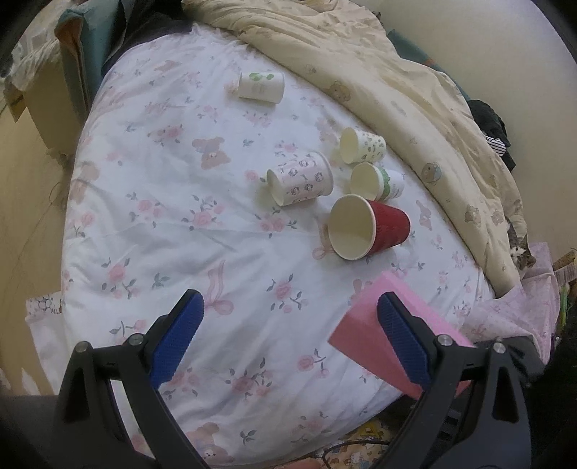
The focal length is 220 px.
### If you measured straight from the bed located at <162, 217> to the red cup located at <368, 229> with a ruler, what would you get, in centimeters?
Straight line: 24.9 cm.

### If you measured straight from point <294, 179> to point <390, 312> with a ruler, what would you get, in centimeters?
Straight line: 20.6 cm.

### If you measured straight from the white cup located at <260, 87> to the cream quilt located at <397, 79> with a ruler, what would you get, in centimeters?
Straight line: 53.2 cm.

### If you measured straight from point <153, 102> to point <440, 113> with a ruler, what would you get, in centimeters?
Straight line: 79.8 cm.

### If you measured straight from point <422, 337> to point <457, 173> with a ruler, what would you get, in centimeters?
Straight line: 54.5 cm.

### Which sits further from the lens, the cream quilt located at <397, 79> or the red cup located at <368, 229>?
the cream quilt

